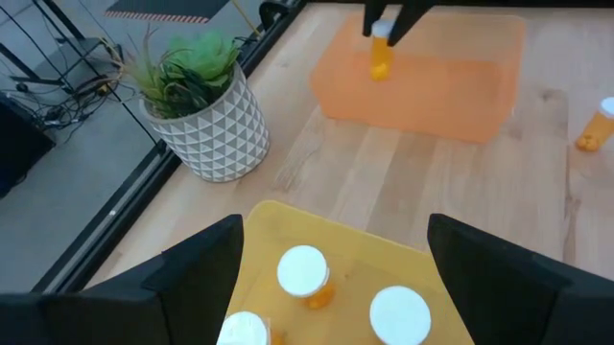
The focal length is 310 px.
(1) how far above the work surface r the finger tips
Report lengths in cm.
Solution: 23.0 cm.
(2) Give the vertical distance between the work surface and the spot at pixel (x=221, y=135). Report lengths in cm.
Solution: 8.3 cm.
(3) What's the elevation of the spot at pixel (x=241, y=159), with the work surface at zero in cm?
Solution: 3.2 cm.
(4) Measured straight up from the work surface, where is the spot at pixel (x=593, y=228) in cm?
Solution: 0.0 cm.
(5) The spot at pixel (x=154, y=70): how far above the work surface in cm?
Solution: 16.7 cm.
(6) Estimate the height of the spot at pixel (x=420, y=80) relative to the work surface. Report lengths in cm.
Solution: 0.0 cm.
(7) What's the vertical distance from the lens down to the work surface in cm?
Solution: 33.0 cm.
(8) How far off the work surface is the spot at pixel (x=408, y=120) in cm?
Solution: 2.0 cm.
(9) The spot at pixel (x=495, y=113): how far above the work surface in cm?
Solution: 5.4 cm.
